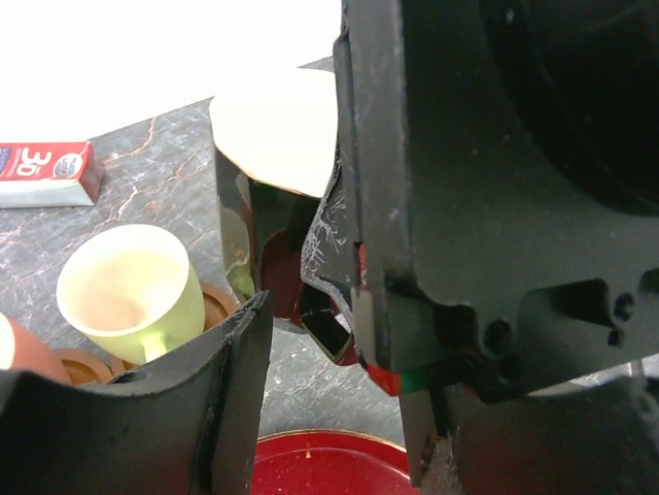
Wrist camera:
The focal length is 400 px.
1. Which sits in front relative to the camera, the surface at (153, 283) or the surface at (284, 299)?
the surface at (284, 299)
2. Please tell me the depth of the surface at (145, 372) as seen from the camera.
3.1 inches
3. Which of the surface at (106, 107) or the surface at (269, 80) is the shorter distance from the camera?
the surface at (269, 80)
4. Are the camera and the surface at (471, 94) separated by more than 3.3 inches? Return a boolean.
false
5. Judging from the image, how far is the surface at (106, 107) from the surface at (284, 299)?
18.7 inches
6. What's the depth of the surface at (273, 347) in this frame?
13.9 inches
